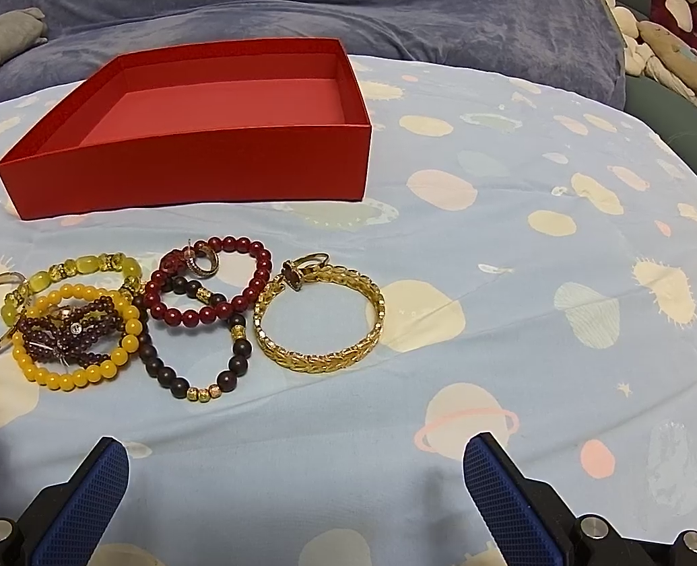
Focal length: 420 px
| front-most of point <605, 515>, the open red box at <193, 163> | point <605, 515> |
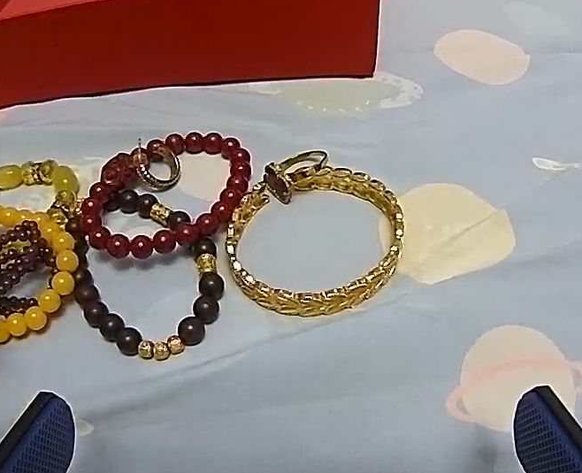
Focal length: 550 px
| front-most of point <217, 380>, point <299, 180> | point <217, 380> |
